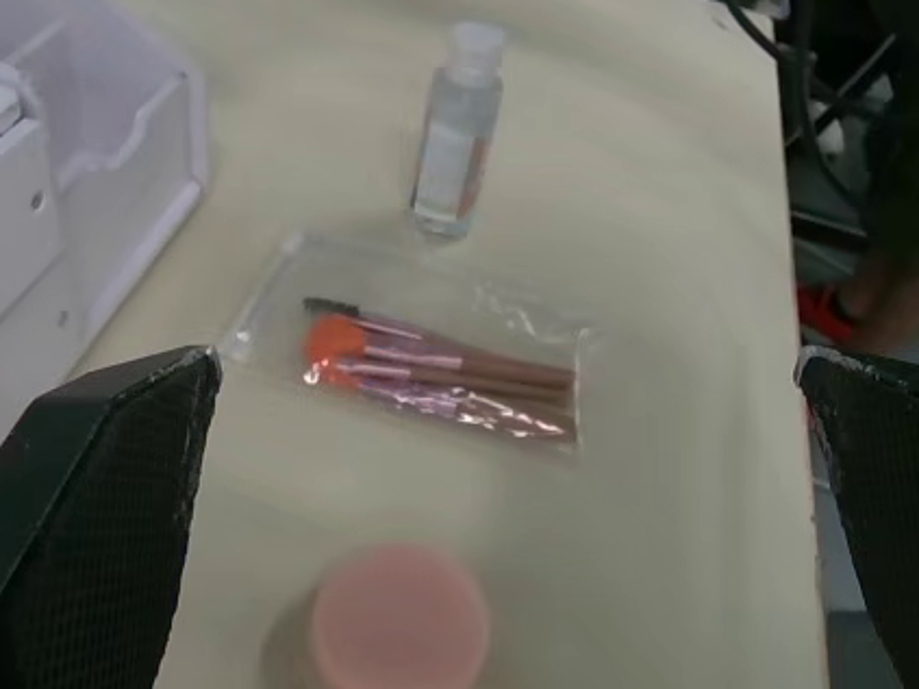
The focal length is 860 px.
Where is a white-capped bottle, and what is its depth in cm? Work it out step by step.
Position in the image: (463, 98)
Edges: (433, 231), (482, 25)
Span in the image = sqrt((482 - 433)^2 + (231 - 25)^2) = 212 px
Actual span: about 10.1 cm
Distance from the camera = focal length * actual span / span in the image = 860 * 10.1 / 212 = 41.0 cm
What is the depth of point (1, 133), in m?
0.247
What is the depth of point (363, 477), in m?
0.318
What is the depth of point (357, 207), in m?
0.438
